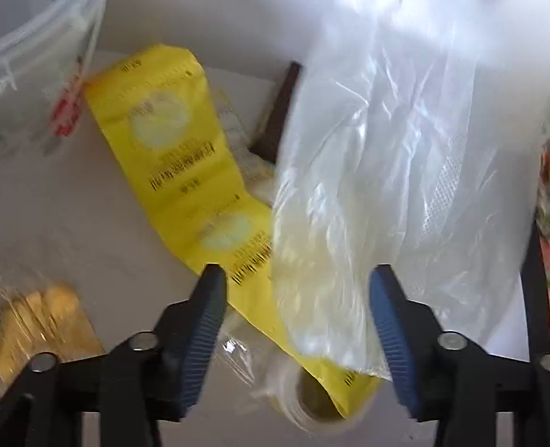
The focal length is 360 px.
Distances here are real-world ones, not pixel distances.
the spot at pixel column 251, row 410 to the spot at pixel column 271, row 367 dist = 0.030 m
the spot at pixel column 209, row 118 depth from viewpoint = 0.177 m
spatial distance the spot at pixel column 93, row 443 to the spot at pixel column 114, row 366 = 0.143 m
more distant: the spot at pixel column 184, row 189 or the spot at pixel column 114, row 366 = the spot at pixel column 184, row 189
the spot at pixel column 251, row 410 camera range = 0.193 m
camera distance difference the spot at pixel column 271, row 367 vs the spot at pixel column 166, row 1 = 0.042 m
